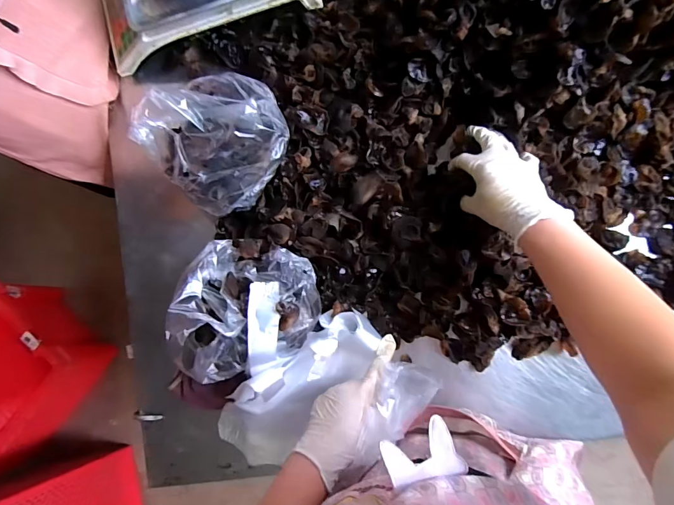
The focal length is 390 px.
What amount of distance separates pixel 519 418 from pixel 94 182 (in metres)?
0.77

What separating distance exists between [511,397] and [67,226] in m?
1.71

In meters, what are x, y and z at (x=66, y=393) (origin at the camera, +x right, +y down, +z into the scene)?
(-0.818, 0.427, 1.189)

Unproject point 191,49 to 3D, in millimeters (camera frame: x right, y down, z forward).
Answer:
(-223, -312, 602)

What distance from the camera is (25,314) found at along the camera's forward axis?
1156 millimetres

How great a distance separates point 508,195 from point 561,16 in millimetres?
192

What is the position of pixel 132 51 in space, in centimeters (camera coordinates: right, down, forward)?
(-30.3, -29.8, 58.0)

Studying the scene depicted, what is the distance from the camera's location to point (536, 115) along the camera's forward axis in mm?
482

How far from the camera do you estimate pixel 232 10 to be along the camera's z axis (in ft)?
1.79

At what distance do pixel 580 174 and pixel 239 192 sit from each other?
436 mm

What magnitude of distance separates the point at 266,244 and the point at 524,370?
1.267 feet

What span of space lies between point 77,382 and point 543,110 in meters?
1.41

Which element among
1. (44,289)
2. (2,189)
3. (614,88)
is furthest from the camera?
(2,189)

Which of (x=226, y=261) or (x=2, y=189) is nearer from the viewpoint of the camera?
(x=226, y=261)

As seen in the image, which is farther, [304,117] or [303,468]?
[304,117]

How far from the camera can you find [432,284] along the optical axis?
52.9 cm

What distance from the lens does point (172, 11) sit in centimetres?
54.1

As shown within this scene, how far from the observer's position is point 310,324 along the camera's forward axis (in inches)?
19.86

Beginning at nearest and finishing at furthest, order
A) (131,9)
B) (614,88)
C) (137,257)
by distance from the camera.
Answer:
(614,88), (131,9), (137,257)

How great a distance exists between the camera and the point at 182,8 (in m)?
0.54

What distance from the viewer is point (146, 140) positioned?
508mm

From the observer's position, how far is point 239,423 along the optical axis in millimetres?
528

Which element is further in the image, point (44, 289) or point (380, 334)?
point (44, 289)
